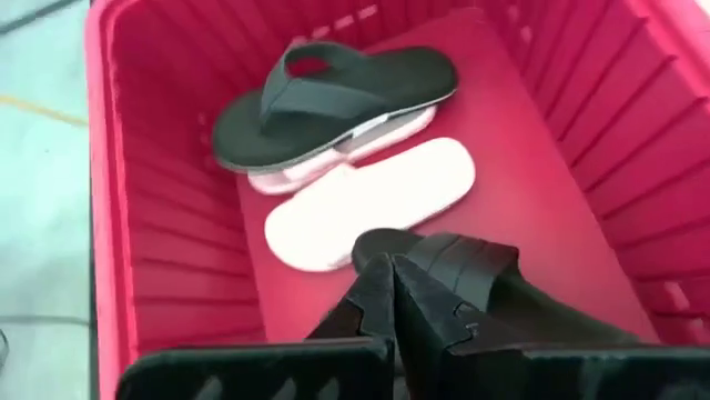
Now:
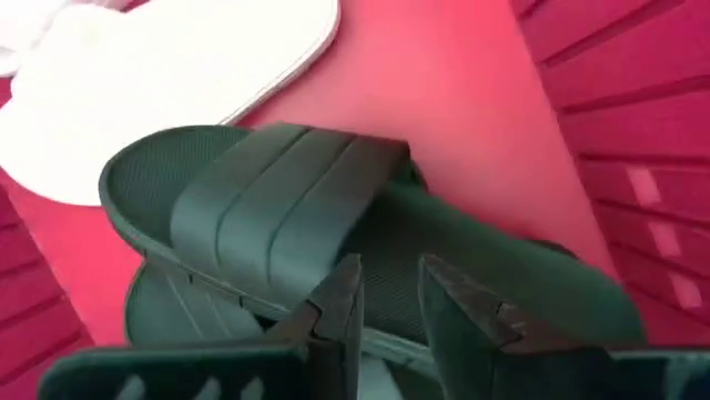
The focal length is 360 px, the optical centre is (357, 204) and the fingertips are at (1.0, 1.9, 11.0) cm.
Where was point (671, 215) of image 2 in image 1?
[698, 314]
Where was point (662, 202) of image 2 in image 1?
[691, 306]
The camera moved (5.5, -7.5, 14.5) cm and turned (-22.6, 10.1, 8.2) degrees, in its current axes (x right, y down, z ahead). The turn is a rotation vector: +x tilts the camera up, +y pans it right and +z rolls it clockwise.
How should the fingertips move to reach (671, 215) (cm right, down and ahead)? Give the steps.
In image 1: (698, 314)
Lens distortion: small
With the camera's turn undone = (698, 314) rotated by (22.6, -10.1, -8.2) degrees = (591, 126)
Disparity in y = 126 - 215 = -89 px
Pixels from centre = 126 - 204 = -78 px
Depth = (focal length * move down - pixels from centre * move ahead) / disparity = (360 * (-7.5) - (-78) * 14.5) / (-89) = (-2700 - (-1131)) / (-89) = -1569 / (-89) = 17.6 cm
Right of the camera: about 15.6 cm
Down from the camera: about 0.5 cm
Offset = (right, down, depth) - fingertips = (15.6, 0.5, 17.6) - (1.0, 1.9, 11.0) = (14.6, -1.4, 6.6) cm
Between the fingers? no
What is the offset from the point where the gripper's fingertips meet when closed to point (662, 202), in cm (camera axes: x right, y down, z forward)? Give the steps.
In image 1: (691, 306)
Lens distortion: small
With the camera's turn undone = (691, 306) rotated by (22.6, -10.1, -8.2) degrees = (587, 120)
Disparity in y = 120 - 202 = -82 px
Pixels from centre = 120 - 204 = -84 px
Depth = (focal length * move down - pixels from centre * move ahead) / disparity = (360 * (-7.5) - (-84) * 14.5) / (-82) = (-2700 - (-1218)) / (-82) = -1482 / (-82) = 18.1 cm
Right of the camera: about 15.6 cm
Down from the camera: about -0.1 cm
Offset = (right, down, depth) - fingertips = (15.6, -0.1, 18.1) - (1.0, 1.9, 11.0) = (14.6, -2.0, 7.1) cm
Between the fingers? no
